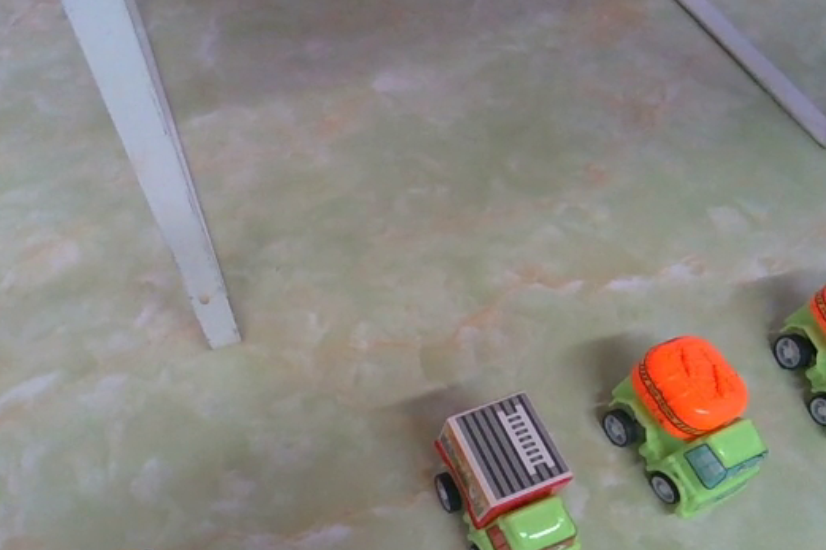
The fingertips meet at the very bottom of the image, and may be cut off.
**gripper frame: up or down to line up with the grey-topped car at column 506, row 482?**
down

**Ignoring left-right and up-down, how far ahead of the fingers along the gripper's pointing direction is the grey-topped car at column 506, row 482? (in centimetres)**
roughly 6.5 cm

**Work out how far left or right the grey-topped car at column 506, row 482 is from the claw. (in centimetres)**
right 4.7 cm

